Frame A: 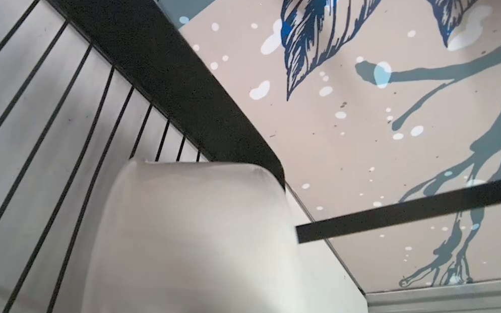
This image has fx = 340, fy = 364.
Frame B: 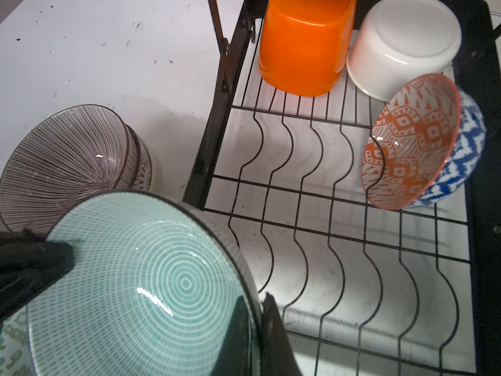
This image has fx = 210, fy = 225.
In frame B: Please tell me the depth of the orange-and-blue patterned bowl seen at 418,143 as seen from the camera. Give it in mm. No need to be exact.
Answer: About 223 millimeters from the camera.
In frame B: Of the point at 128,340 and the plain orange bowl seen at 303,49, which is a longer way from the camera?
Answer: Looks like the plain orange bowl seen at 303,49.
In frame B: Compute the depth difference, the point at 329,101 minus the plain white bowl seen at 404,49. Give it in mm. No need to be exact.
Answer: 57 millimeters farther.
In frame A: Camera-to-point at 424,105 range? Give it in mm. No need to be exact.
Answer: That's 423 millimeters.
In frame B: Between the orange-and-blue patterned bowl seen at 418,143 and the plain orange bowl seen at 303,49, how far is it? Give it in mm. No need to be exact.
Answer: About 155 millimeters apart.
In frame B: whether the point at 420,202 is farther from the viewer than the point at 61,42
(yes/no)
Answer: No.
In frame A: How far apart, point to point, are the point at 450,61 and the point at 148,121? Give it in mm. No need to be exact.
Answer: approx 324 millimeters
